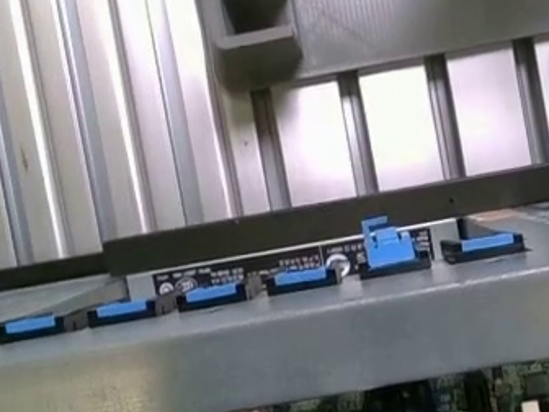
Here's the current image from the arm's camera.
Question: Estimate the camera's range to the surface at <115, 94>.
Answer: It's 29.8cm away.

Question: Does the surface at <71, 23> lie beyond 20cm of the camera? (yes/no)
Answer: yes

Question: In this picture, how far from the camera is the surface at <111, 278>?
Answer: Depth: 28.1cm.

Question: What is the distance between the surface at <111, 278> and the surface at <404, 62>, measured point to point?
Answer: Just about 15.7cm.

